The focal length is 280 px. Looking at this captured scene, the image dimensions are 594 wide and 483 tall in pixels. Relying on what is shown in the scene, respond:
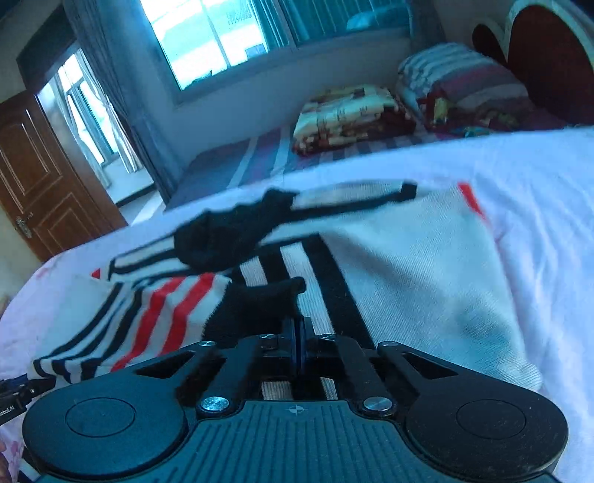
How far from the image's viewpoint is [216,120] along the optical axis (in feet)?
5.09

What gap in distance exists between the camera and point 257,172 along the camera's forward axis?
113.2 centimetres

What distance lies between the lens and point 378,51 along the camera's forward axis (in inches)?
48.43

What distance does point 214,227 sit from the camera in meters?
0.31

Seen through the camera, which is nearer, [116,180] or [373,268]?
[373,268]

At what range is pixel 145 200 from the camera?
3.02 metres

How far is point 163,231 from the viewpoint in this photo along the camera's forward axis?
1.185ft

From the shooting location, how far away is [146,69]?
1.30 metres

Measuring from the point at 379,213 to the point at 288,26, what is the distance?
165.0 cm

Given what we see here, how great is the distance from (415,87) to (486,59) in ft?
1.30

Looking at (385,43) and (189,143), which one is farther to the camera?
(189,143)

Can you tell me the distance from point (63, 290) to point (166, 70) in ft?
5.53

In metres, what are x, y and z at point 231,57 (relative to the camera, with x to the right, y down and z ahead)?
(-0.417, -1.302, 1.421)

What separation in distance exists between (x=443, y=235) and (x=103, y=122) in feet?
14.21

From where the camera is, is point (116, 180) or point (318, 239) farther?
point (116, 180)

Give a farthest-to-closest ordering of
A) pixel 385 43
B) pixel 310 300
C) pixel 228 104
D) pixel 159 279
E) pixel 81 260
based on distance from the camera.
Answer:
pixel 228 104
pixel 385 43
pixel 81 260
pixel 159 279
pixel 310 300

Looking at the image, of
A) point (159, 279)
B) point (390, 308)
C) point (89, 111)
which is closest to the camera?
point (390, 308)

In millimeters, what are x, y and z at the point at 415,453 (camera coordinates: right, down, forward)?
(24, 38, 41)

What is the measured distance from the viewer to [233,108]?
1505mm

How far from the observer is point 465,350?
0.394 feet

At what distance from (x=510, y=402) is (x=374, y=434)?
0.122 feet

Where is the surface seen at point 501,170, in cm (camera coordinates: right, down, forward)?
(21.8, -9.3, 22.4)

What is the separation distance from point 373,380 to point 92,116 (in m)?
4.46
